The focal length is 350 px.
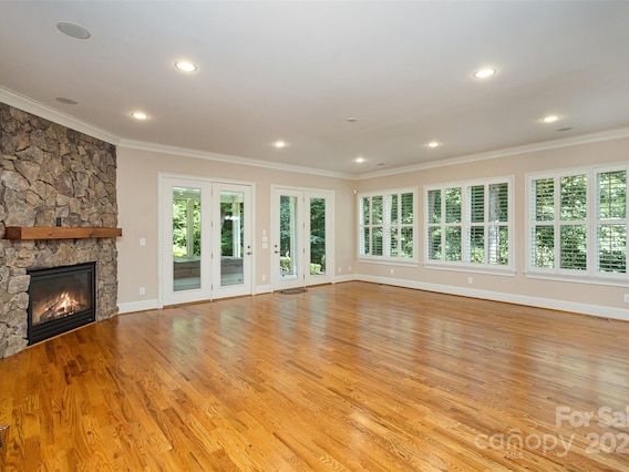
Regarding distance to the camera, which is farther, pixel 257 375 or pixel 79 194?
pixel 79 194

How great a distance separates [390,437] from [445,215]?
5.61 metres

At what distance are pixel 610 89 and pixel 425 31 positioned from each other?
2.45m

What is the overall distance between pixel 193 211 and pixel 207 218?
286 millimetres

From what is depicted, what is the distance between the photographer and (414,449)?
6.88 feet

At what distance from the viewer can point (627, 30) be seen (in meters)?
2.49

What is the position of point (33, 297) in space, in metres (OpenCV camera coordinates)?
(-3.25, 0.71, 4.04)

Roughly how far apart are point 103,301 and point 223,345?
233 centimetres

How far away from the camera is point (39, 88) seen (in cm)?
351

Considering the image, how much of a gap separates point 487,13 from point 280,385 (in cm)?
316

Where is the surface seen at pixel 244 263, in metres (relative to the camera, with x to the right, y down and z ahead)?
(-1.39, 0.54, 6.90)

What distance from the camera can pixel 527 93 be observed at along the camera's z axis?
11.9 feet

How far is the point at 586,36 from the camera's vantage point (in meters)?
2.56

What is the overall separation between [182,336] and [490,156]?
594 centimetres

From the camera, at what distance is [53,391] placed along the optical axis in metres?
2.87

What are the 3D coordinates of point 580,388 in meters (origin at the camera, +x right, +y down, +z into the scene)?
(2.21, 1.26, 2.87)

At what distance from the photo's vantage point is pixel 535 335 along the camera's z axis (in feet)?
14.1

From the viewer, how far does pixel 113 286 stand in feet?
17.3

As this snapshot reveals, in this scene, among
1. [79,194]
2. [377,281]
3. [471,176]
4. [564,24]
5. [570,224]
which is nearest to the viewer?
[564,24]

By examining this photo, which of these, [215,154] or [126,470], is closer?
[126,470]

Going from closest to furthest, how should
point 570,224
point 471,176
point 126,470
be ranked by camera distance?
point 126,470 → point 570,224 → point 471,176

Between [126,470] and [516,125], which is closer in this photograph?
[126,470]

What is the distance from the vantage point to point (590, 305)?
17.3 feet
